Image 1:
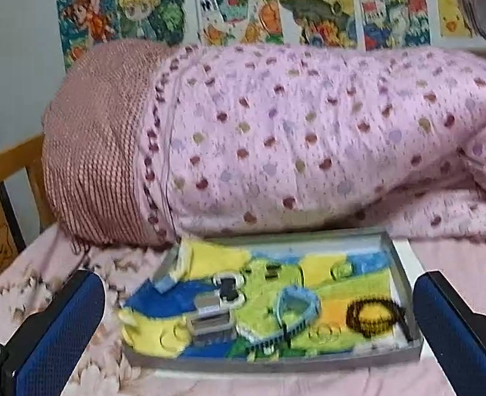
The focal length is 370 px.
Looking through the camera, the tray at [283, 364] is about 14.2 inches away.
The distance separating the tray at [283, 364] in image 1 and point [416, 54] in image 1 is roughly 23.6 inches.
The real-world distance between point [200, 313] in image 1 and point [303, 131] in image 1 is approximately 11.9 inches.
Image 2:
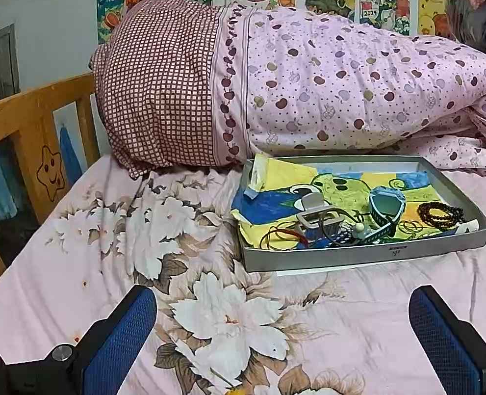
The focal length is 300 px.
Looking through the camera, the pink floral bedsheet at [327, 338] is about 9.7 inches away.
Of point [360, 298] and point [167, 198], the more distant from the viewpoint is point [167, 198].
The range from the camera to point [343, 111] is 18.8 inches.
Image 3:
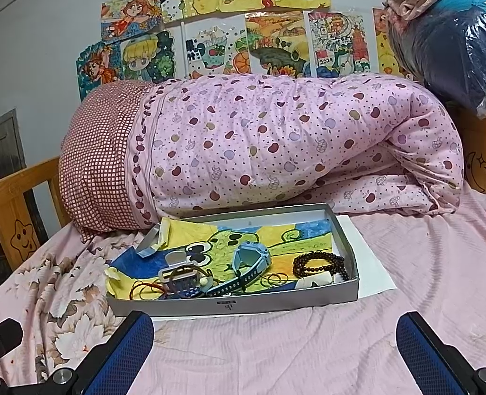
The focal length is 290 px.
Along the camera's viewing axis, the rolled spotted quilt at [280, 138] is 20.1 inches out.
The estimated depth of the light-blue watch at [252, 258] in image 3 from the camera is 16.7 inches.
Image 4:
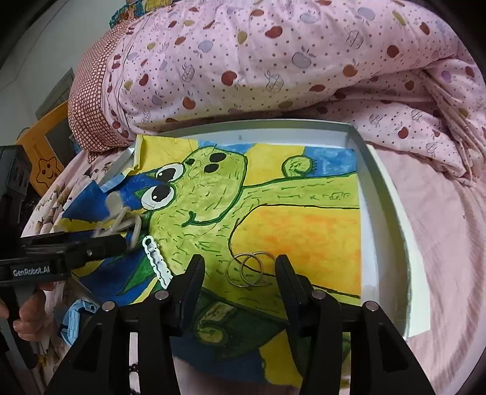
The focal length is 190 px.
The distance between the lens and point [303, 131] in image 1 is 21.6 inches.
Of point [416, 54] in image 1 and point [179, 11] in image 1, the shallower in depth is point [416, 54] in image 1.
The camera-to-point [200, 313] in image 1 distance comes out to 17.6 inches.
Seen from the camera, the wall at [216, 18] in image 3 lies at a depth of 43.1 inches.
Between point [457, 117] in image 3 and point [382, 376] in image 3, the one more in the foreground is point [382, 376] in image 3.
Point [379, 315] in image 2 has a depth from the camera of 10.2 inches.
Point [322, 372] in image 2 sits 8.4 inches from the camera.
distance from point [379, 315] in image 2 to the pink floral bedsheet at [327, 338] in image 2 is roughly 2.4 inches
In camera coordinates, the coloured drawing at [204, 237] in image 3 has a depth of 21.9 inches.
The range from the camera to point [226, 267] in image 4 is 5.7 inches.
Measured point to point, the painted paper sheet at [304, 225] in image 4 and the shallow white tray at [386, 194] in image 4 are 3.1 inches apart.
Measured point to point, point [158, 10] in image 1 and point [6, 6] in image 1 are 27.1 inches apart.
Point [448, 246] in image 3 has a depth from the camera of 13.6 inches.
